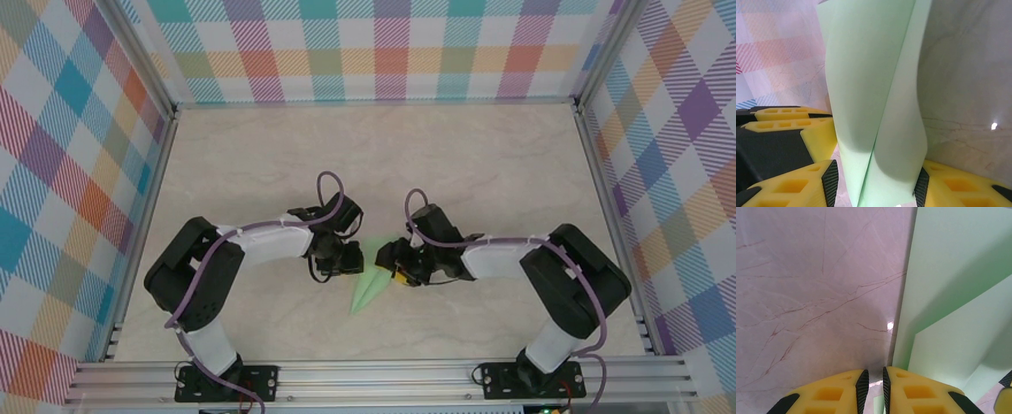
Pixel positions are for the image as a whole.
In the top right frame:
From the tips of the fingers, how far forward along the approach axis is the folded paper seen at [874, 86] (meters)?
roughly 0.008 meters
